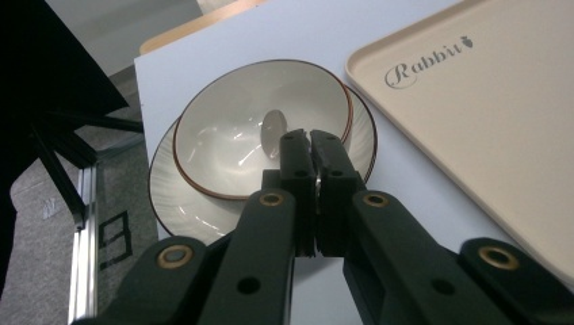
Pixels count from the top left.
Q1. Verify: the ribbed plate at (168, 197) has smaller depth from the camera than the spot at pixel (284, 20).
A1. yep

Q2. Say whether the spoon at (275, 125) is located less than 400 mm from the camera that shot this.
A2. yep

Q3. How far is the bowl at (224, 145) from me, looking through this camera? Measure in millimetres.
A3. 223 mm

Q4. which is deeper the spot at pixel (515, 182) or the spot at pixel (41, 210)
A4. the spot at pixel (41, 210)

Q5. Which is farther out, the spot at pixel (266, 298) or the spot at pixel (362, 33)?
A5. the spot at pixel (362, 33)

